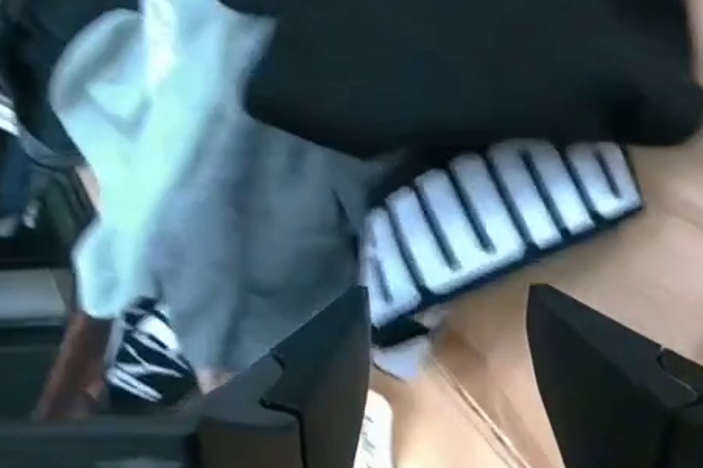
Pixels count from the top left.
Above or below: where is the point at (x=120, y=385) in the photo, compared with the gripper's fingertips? Below.
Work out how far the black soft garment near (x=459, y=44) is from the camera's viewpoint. 114mm.
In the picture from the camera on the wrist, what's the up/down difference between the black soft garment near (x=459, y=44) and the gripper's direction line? Up by 52mm.
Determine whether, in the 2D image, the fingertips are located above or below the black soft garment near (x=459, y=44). Below.
